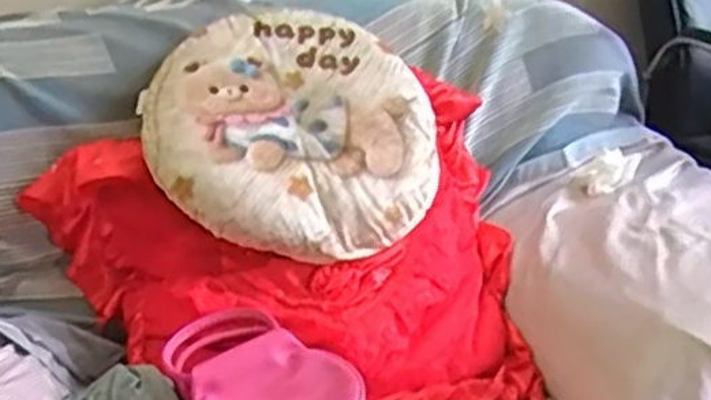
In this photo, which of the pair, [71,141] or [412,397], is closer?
[412,397]

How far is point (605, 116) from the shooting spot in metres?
1.365

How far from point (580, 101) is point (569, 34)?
0.110 meters

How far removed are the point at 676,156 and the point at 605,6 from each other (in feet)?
1.400

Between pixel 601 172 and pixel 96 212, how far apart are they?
2.334 feet

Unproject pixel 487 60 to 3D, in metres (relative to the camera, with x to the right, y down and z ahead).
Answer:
(0.204, -0.215, 1.320)

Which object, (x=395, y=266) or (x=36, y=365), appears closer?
(x=36, y=365)

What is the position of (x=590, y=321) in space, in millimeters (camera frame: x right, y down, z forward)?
(280, 145, 1015)

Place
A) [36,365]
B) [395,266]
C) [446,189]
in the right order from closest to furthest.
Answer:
[36,365] → [395,266] → [446,189]

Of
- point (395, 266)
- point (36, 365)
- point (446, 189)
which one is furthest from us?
point (446, 189)

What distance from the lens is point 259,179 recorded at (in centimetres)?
103.6

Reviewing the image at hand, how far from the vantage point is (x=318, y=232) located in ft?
3.401

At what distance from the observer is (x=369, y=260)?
1.065 m

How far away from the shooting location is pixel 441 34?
1.318 meters

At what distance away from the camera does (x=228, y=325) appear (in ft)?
3.278

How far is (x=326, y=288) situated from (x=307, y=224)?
0.083 meters

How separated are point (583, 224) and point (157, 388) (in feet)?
1.969

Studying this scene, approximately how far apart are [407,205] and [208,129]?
27.2 centimetres

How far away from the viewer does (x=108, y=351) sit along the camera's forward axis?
1.078 m

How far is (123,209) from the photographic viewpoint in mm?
1083

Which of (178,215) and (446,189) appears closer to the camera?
(178,215)

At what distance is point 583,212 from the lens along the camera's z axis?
1.184 metres

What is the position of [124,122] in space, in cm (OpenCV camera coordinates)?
(-31.5, -10.6, 113.3)
